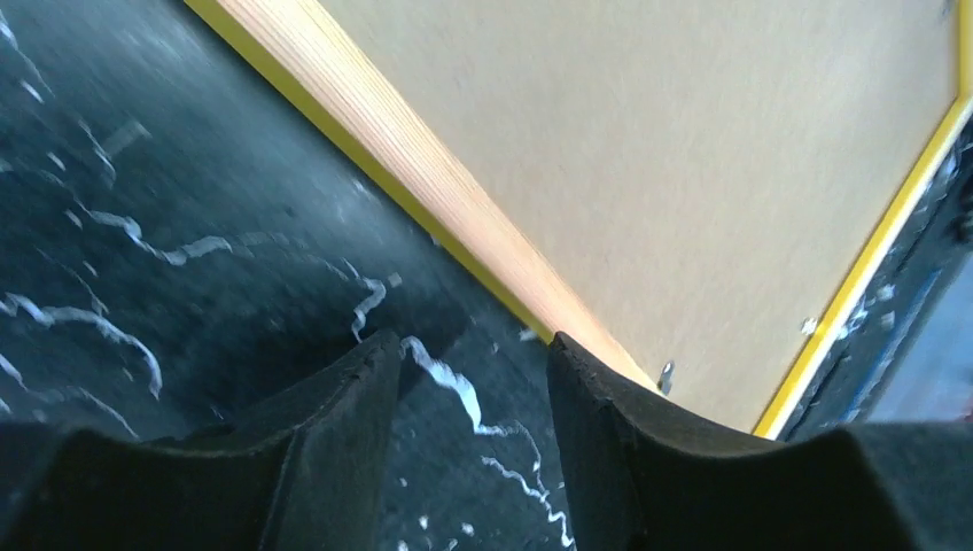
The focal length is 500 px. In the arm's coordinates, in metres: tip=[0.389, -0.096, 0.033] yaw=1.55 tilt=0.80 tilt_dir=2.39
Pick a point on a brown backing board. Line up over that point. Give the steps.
Brown backing board: at (691, 137)
Where the gripper would land: (444, 324)
Error right in the image ≈ 0.108 m
Error up in the image ≈ 0.057 m
Image right, in the arm's axes = (cos(yaw), sin(yaw)) = (cos(1.55), sin(1.55)) = (0.021, 1.000)
Image up, in the arm's axes = (-sin(yaw), cos(yaw)) = (-1.000, 0.021)
Move = error right × image right + error up × image up = 0.108 × (0.021, 1.000) + 0.057 × (-1.000, 0.021) = (-0.055, 0.109) m
Target = tip + move = (0.389, -0.096) + (-0.055, 0.109) = (0.334, 0.013) m
Length of the move = √((-0.055)² + 0.109²) = 0.122 m
Lined up to begin with (within 0.02 m)? 0.122 ≥ 0.02, so no
